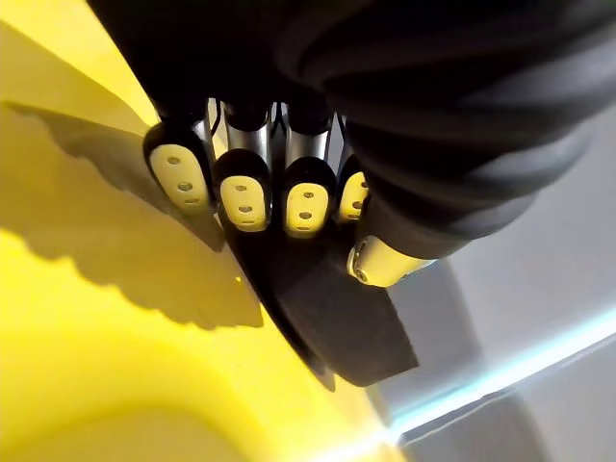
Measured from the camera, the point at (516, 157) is 61mm away.
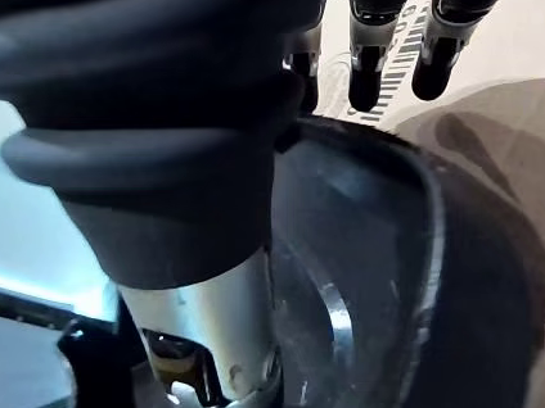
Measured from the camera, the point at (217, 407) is 82mm away.
